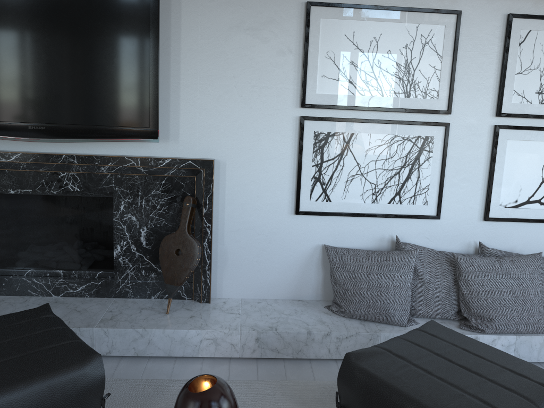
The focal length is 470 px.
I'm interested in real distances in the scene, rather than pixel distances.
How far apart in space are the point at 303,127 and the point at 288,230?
56 centimetres

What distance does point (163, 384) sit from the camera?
6.62 feet

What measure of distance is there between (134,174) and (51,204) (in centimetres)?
48

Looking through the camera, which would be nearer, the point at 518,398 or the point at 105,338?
the point at 518,398

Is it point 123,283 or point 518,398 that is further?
point 123,283

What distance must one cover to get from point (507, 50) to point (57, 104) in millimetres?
2272

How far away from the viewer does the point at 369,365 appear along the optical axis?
1552mm

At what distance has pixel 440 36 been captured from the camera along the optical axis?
7.88 ft

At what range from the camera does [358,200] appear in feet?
8.27

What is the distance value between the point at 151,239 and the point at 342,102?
123 centimetres

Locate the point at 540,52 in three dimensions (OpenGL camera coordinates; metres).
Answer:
(1.39, 0.69, -2.44)

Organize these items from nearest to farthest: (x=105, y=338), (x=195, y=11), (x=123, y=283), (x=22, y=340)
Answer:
(x=22, y=340) → (x=105, y=338) → (x=195, y=11) → (x=123, y=283)

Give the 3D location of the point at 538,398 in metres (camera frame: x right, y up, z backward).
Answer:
(0.79, -0.63, -1.40)

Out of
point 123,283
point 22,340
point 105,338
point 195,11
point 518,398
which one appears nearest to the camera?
point 518,398

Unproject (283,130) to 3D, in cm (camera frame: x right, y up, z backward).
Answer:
(6, 28, -246)

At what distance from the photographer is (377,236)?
8.44 ft

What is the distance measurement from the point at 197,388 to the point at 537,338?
1946mm

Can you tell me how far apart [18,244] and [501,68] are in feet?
8.87

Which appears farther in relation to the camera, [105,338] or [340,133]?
[340,133]

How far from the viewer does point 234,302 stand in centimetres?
253

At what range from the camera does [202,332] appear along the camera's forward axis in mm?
2198

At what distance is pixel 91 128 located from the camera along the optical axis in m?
2.28

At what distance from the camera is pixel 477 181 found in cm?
255
